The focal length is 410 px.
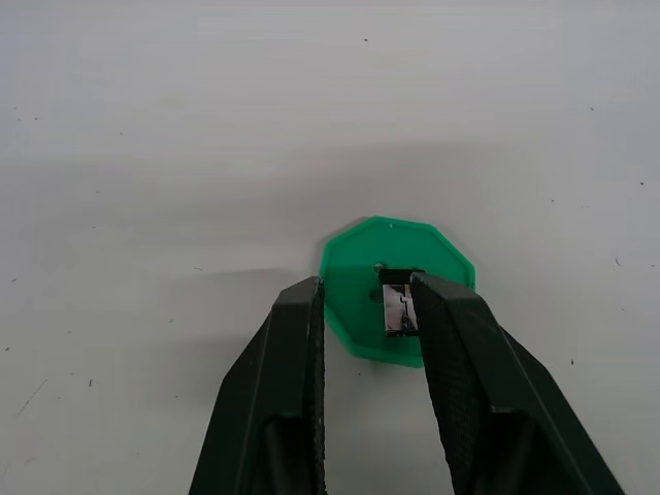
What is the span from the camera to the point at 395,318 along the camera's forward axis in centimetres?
10.9

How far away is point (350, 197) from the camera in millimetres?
140

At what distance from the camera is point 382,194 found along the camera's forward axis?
0.140 metres

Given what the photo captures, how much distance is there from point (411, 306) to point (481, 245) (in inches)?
1.37

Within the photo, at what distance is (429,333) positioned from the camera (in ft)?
0.275

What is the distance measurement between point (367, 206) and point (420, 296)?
52 mm

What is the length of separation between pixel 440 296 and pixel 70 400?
0.322 feet

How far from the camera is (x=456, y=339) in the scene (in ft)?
0.225

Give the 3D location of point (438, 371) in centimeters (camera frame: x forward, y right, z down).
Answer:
(7.7, 2.1, 2.3)

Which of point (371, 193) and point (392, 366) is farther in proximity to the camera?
point (371, 193)

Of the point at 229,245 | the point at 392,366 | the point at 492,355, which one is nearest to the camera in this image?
the point at 492,355

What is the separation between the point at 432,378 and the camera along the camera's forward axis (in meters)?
0.079

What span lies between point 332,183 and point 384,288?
0.155 ft

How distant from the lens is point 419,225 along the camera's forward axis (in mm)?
128

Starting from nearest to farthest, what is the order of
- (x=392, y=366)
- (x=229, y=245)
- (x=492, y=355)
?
(x=492, y=355) → (x=392, y=366) → (x=229, y=245)

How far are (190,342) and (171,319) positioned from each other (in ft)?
0.034

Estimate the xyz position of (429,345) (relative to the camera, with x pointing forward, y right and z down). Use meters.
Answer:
(0.083, 0.020, 0.020)

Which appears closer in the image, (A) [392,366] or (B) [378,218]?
(A) [392,366]

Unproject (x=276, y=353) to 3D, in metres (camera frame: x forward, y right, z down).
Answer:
(0.067, -0.009, 0.017)

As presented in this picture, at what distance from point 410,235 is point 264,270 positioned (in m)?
0.047

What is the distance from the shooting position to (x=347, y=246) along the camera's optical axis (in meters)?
0.125

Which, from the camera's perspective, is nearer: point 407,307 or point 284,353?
point 284,353

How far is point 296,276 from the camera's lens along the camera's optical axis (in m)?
0.122
